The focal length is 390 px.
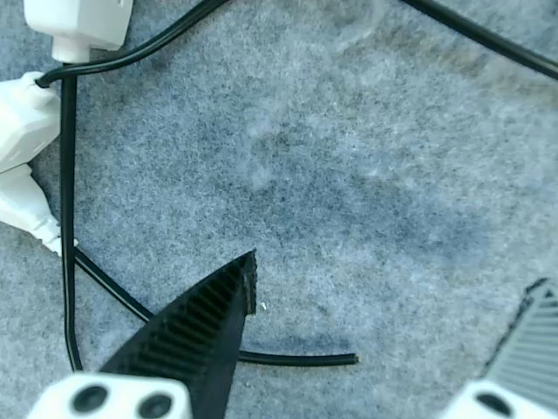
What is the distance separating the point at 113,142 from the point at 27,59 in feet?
0.185

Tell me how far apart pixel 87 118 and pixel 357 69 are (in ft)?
0.386

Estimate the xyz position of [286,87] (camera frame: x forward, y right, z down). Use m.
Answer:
(0.154, 0.003, -0.046)

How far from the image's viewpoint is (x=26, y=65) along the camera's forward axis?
178 millimetres

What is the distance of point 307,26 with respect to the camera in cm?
14.9

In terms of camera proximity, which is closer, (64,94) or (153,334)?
(153,334)

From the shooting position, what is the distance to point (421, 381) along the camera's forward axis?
0.482ft

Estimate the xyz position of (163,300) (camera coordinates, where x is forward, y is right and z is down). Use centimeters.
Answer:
(17.4, -5.0, 4.2)

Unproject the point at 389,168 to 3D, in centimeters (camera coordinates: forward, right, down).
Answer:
(14.5, 4.1, -1.4)

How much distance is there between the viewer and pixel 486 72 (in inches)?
5.30

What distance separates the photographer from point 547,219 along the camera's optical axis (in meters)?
0.133

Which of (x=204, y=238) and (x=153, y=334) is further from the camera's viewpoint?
(x=204, y=238)

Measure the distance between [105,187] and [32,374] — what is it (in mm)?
102

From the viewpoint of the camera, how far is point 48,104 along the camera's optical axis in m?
0.141

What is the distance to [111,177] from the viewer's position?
17.5 centimetres

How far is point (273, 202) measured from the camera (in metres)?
0.158

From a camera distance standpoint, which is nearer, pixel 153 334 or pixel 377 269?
pixel 153 334

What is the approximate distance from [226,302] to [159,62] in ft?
0.355

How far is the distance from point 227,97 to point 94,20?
53 millimetres

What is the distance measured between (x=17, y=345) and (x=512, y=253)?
0.224 metres

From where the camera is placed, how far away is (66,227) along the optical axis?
0.555ft
